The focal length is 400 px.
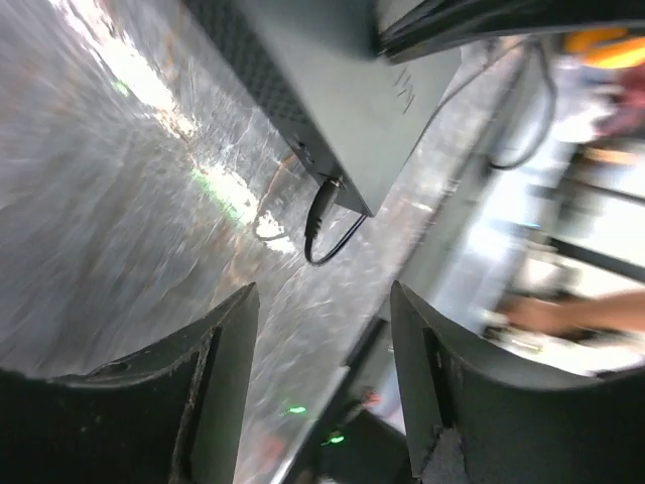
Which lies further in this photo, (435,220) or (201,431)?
(435,220)

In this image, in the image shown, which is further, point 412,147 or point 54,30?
point 412,147

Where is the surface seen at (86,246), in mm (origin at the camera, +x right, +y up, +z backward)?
(-69, -1, -112)

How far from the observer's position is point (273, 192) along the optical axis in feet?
0.549

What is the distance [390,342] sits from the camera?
12.98 inches

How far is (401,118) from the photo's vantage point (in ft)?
0.585

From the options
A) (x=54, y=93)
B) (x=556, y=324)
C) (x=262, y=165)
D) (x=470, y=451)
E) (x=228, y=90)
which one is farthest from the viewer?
(x=556, y=324)

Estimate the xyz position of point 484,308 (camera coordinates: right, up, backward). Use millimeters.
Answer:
(306, -127, -772)

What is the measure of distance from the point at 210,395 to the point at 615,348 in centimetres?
90.6

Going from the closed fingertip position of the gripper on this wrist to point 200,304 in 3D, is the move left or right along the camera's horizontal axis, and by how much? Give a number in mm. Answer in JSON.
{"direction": "left", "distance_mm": 49}

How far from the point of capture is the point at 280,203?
0.174 metres

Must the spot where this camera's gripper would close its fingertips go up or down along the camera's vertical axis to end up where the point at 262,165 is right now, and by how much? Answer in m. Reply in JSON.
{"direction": "up", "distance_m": 0.049}

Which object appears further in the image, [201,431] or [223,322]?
[223,322]

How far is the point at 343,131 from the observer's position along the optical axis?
0.483ft

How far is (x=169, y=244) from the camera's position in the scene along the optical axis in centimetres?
13.5

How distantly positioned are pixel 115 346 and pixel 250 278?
0.200ft

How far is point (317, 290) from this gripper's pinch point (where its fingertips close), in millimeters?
81

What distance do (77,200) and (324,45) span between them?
0.280 feet

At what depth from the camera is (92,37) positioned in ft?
0.310

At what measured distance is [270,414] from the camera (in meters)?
0.241

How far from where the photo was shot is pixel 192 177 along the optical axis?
133mm

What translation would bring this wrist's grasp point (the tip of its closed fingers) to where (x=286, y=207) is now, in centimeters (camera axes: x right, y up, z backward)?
(-1.7, 3.5, -2.9)

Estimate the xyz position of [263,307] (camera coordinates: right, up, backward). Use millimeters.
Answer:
(-32, -31, -193)

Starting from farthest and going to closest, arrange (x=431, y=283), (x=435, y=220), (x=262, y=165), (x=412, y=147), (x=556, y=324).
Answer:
1. (x=556, y=324)
2. (x=431, y=283)
3. (x=435, y=220)
4. (x=412, y=147)
5. (x=262, y=165)

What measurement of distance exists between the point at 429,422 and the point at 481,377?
33mm

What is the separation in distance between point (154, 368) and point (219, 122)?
0.088m

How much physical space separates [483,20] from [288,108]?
0.064 meters
